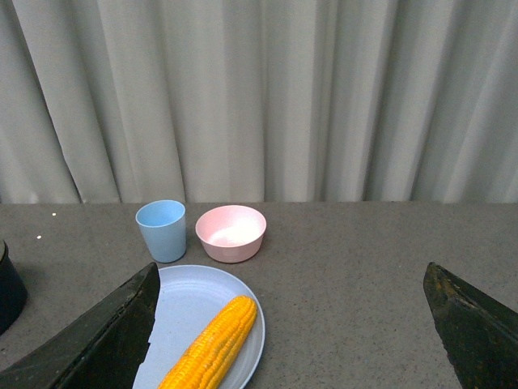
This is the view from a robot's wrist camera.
Looking at the cup near [160, 231], how wide is it? (in mm)
69
Who's closer to the camera, the corn near [212, 344] or the cup near [160, 231]?
corn
The cup near [160, 231] — real length? (in mm)
106
Please compare the bowl near [231, 232] and the plate near [182, 301] and say which is nearer to the camera.
plate
